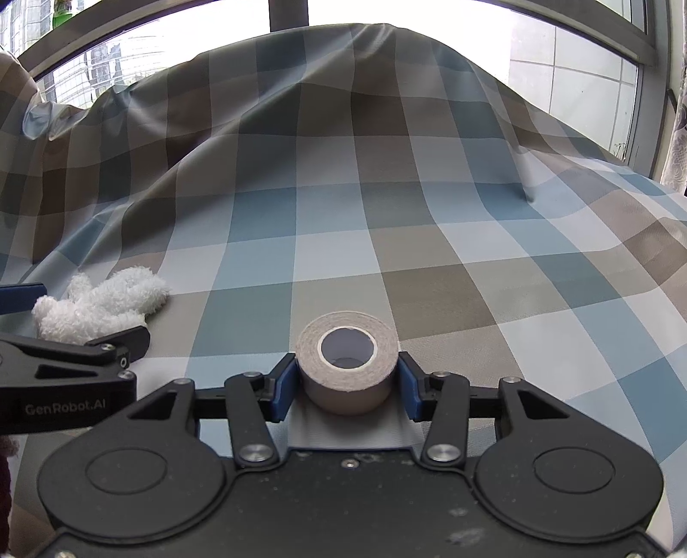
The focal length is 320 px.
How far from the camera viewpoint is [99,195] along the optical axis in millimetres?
326

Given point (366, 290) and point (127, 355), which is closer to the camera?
point (127, 355)

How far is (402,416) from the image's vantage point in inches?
5.46

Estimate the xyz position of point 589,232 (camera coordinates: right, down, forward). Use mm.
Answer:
(237, -51, 251)

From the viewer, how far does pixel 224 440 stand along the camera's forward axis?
5.11 inches

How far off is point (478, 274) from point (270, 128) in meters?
0.24

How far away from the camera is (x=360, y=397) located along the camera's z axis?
0.423 ft

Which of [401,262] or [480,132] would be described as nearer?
[401,262]

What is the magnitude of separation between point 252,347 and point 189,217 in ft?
0.58

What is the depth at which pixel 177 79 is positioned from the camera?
1.010 feet

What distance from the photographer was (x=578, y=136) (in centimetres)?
39.3

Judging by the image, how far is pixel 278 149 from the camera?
0.990 ft

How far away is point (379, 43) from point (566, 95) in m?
1.15

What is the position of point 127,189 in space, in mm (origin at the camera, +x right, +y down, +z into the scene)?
(-290, -123, 329)

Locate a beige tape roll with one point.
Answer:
[347, 365]

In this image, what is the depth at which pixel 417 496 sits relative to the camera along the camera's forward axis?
4.8cm

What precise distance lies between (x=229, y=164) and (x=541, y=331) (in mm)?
304

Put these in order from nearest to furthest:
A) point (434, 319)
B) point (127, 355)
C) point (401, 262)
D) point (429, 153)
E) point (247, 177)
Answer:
point (127, 355)
point (434, 319)
point (401, 262)
point (247, 177)
point (429, 153)
